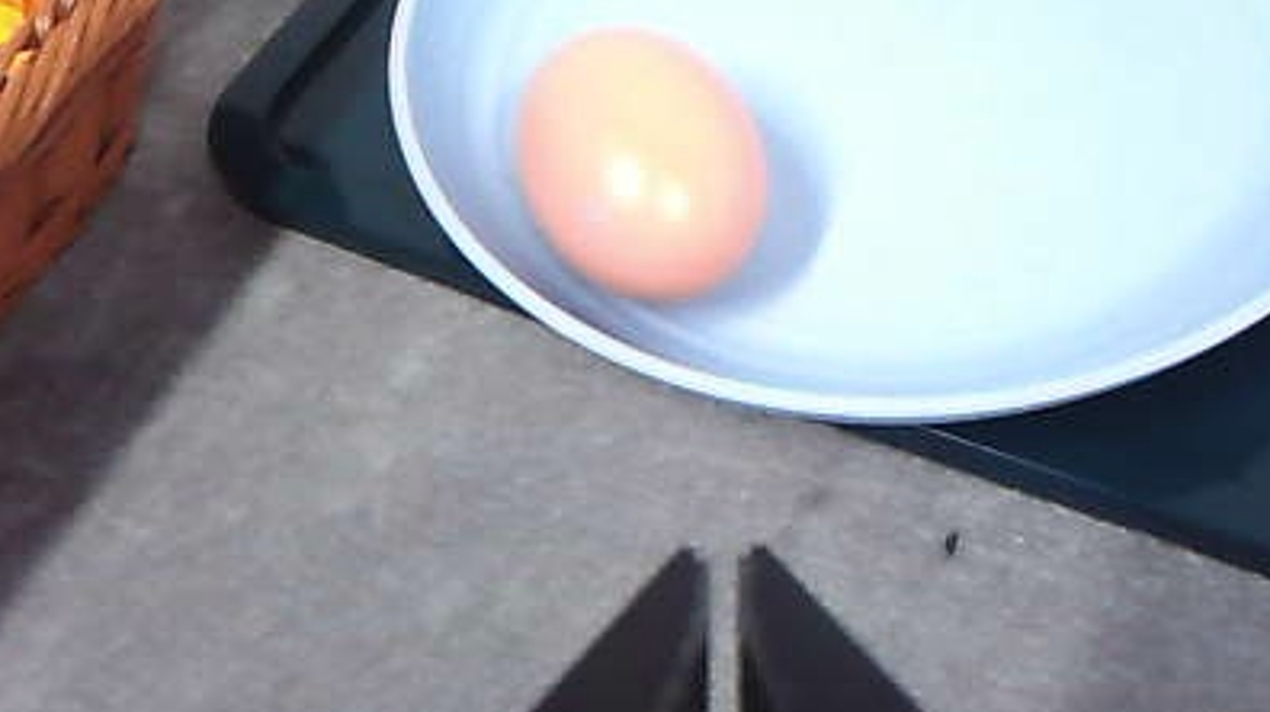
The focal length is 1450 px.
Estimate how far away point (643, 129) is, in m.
0.250
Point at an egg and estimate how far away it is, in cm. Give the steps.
Pixel: (643, 158)
Edges: (643, 30), (643, 296)
Span in the image = 296 - 30 = 266 px
Real span ≈ 4.9 cm
Depth = focal length * real span / span in the image = 1450 * 4.9 / 266 = 26.7 cm
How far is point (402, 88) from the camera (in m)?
0.277
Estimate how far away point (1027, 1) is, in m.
0.310
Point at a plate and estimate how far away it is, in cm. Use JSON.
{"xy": [1069, 24], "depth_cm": 30.4}
